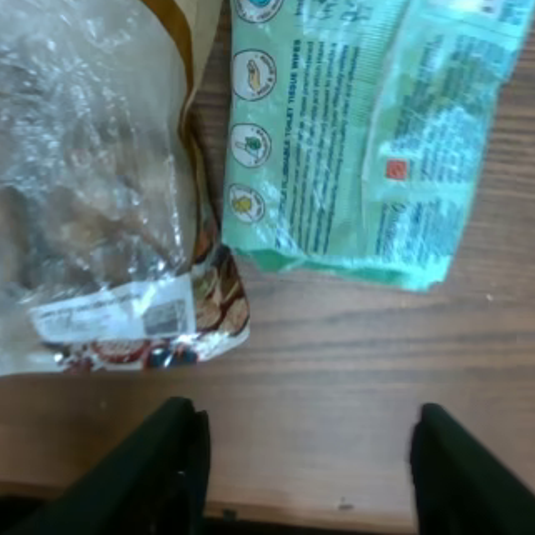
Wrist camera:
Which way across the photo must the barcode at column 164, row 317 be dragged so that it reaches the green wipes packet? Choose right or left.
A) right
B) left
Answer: A
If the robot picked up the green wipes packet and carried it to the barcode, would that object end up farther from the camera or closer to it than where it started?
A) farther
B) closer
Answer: A
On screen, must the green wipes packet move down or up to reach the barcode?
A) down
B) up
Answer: A
